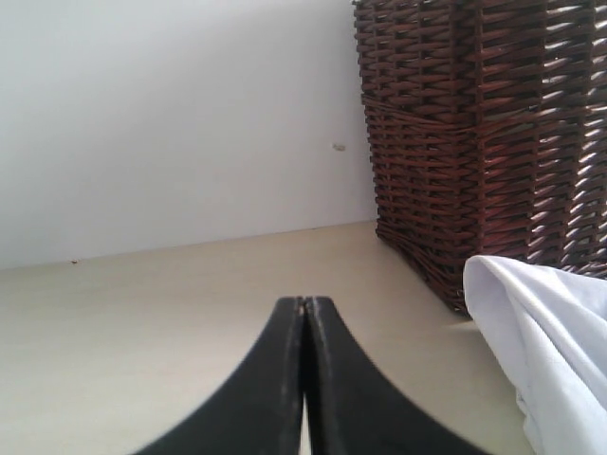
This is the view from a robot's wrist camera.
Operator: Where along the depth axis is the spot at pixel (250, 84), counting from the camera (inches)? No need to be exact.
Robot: roughly 25 in
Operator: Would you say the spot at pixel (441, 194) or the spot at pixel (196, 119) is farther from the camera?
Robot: the spot at pixel (196, 119)
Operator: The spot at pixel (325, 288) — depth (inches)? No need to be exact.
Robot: roughly 22 in
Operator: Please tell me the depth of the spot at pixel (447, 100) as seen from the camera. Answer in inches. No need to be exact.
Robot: roughly 16 in
